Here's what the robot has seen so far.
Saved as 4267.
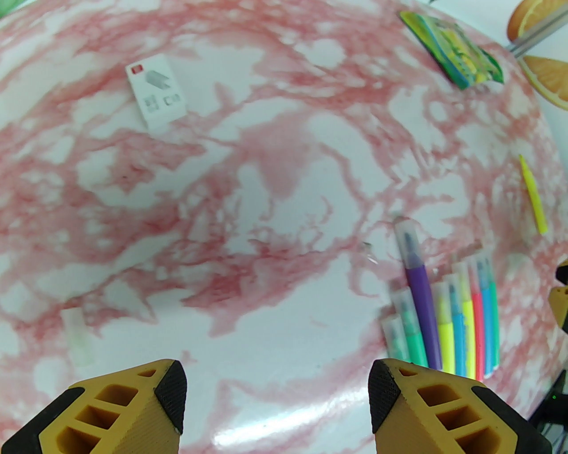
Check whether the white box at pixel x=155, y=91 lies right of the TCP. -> No.
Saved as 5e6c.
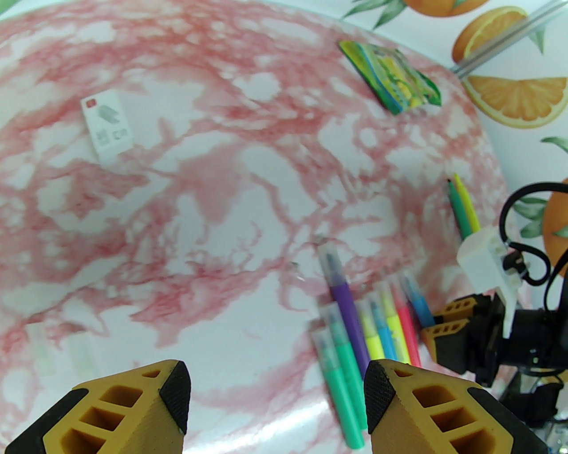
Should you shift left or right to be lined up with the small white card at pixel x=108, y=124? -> Left.
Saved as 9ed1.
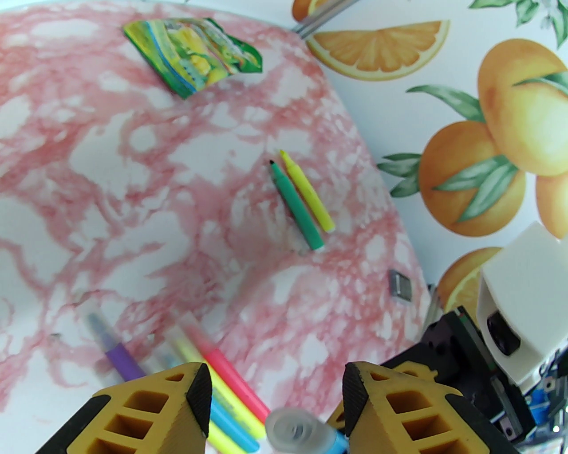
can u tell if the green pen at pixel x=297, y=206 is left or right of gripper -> Right.
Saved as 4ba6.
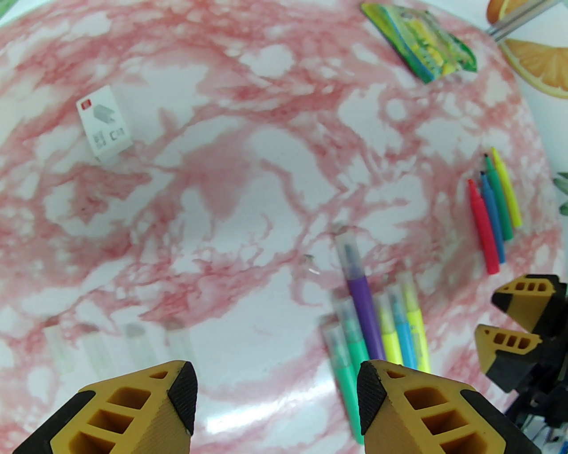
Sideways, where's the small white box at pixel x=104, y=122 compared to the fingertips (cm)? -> 11.1 centimeters to the left.
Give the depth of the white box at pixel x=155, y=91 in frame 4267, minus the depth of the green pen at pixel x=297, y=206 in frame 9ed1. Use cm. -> -17.4 centimeters.
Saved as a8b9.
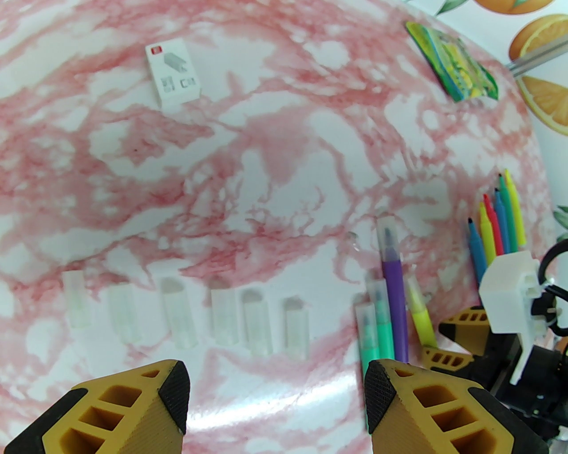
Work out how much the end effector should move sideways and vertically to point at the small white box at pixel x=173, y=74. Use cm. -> 6.0 centimeters to the left, then 9.6 centimeters up.
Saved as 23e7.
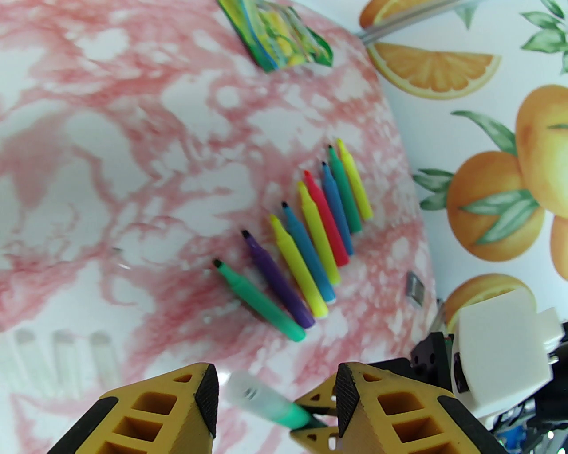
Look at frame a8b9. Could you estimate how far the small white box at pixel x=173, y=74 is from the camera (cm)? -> Around 18.1 centimeters.
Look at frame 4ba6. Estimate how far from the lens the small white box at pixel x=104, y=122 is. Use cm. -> Around 17.8 centimeters.
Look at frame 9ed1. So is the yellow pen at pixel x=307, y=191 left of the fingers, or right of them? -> Right.
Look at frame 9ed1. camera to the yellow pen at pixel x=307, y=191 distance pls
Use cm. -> Around 36.9 centimeters.
